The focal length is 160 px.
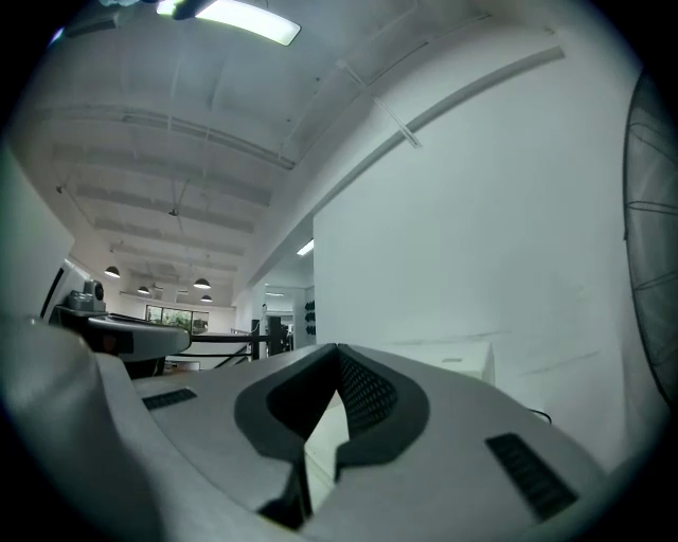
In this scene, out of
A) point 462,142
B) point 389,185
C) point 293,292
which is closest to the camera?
point 462,142

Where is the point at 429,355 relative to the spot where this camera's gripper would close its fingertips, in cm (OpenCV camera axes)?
(28.3, 21.5, 31.6)

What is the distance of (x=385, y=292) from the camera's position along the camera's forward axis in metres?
0.73

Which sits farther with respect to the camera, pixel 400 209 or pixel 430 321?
pixel 400 209

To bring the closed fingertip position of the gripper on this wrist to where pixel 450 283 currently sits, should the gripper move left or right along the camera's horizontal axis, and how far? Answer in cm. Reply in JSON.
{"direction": "right", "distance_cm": 41.2}

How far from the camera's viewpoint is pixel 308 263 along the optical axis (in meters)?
4.49

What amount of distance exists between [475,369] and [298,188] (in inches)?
80.16

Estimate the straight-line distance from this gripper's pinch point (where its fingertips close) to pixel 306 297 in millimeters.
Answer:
4711

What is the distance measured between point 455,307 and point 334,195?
1.12 m

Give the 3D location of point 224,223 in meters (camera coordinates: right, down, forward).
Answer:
(-2.651, -1.027, 3.097)

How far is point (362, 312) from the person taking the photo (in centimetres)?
81.3

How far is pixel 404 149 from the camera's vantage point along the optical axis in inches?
29.70

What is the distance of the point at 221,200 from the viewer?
2.63 m

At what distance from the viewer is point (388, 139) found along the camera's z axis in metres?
0.78

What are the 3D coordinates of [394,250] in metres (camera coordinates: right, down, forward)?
(0.256, -0.088, 0.729)

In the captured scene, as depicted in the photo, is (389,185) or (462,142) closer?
(462,142)

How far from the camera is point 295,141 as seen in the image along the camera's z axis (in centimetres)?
173.4

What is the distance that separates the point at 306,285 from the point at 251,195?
9.390 feet

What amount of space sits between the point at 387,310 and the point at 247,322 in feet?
13.24

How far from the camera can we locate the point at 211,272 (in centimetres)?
467.9

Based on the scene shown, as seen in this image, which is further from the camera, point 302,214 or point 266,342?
point 266,342

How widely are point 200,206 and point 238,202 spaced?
90.2 centimetres

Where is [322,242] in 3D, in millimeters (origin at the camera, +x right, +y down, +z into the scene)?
(-139, -202, 1225)

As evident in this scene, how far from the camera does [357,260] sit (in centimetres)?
90.5

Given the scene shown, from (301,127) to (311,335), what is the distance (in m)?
4.46

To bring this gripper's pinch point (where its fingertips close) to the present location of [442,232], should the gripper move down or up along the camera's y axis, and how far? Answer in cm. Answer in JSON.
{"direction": "up", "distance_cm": 19.9}

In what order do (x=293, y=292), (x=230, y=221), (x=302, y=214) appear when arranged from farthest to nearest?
(x=293, y=292) > (x=230, y=221) > (x=302, y=214)
